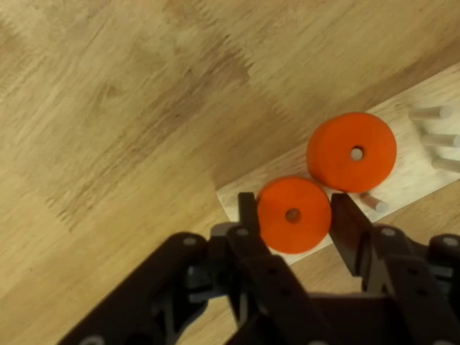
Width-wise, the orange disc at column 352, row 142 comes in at 3.9 centimeters.
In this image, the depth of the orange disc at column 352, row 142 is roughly 16.0 centimeters.
